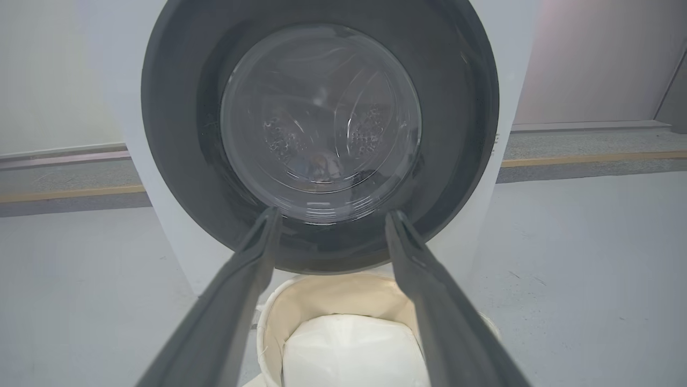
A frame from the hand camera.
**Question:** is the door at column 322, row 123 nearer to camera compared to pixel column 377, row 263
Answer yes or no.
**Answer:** Yes.

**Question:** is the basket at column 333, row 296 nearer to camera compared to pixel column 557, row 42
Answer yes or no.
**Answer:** Yes.

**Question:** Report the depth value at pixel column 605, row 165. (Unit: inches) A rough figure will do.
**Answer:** About 49 in from the camera.

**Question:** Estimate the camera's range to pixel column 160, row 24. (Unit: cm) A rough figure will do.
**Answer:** About 28 cm from the camera.

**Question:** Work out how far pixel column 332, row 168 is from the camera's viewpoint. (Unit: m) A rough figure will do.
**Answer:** It's 0.44 m away.

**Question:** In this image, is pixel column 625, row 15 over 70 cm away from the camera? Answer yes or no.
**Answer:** Yes.

